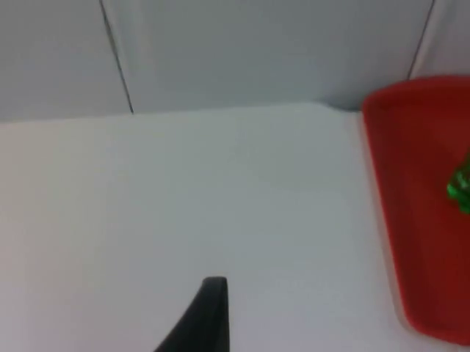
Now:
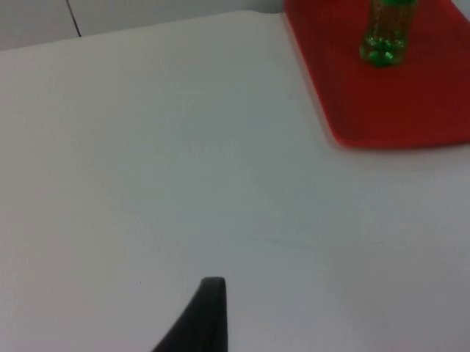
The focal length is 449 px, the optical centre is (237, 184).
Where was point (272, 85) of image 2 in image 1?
[337, 215]
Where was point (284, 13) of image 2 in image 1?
[360, 114]
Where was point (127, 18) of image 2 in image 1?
[186, 101]
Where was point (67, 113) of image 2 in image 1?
[105, 217]
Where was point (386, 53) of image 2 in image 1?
out of view
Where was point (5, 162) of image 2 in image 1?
[29, 275]
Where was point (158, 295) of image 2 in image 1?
out of view
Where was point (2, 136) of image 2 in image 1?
[31, 237]
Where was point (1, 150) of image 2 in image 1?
[28, 258]
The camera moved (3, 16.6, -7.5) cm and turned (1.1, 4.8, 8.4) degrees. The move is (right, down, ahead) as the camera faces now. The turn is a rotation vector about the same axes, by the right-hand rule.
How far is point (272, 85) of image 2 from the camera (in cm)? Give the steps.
Same point in image 1: (337, 215)
Lens distortion: small
Corrected for the turn = (337, 215) rotated by (-1.1, -4.8, -8.4) degrees = (302, 211)
Disparity in y = 211 - 85 = 126 px
Pixels from centre = 211 - 184 = 27 px
Depth = (focal length * move down - pixels from centre * move ahead) / disparity = (449 * 16.6 - 27 * (-7.5)) / 126 = (7453.4 - (-202.5)) / 126 = 7655.9 / 126 = 60.8 cm
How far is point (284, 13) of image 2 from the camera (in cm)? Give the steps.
Same point in image 1: (360, 114)
Lens distortion: small
Corrected for the turn = (360, 114) rotated by (-1.1, -4.8, -8.4) degrees = (310, 110)
Disparity in y = 110 - 13 = 97 px
Pixels from centre = 110 - 184 = -74 px
Depth = (focal length * move down - pixels from centre * move ahead) / disparity = (449 * 16.6 - (-74) * (-7.5)) / 97 = (7453.4 - 555) / 97 = 6898.4 / 97 = 71.1 cm
